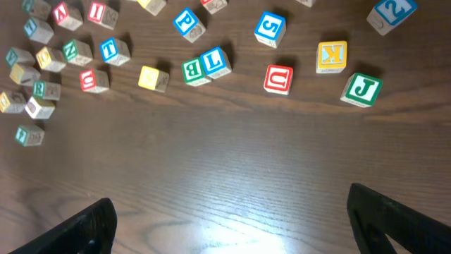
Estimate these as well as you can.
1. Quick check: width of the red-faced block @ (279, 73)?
I'd say 1.2 in.
